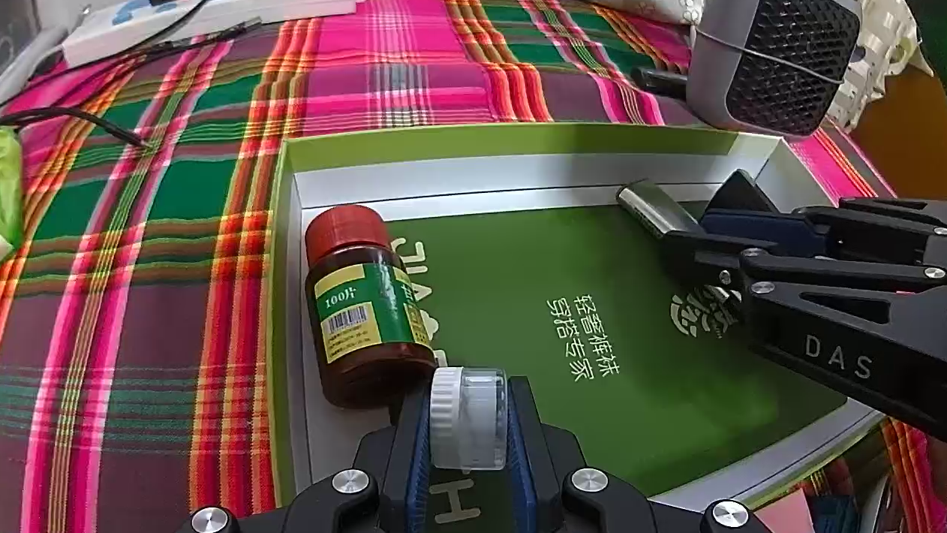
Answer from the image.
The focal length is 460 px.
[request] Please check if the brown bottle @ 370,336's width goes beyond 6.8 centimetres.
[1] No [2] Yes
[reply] [1]
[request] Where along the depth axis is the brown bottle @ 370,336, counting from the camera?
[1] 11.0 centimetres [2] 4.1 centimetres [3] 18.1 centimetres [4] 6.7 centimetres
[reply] [1]
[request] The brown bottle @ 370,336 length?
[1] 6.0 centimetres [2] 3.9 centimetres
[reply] [1]
